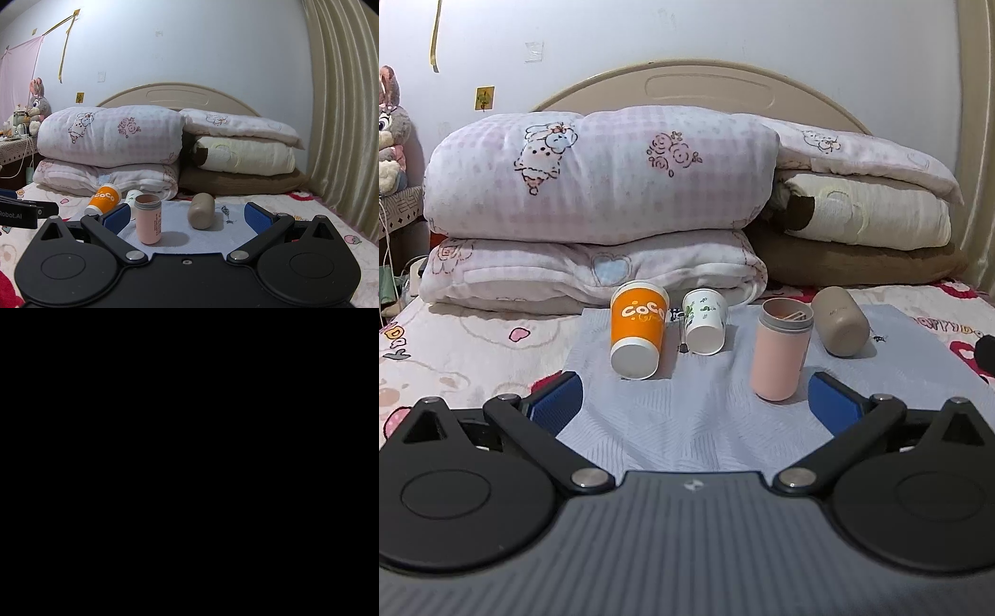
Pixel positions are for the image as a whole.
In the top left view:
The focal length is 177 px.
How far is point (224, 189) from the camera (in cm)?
73.1
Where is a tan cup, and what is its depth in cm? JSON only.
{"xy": [200, 210], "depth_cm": 45.1}
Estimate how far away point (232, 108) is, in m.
1.079
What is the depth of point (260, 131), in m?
0.723
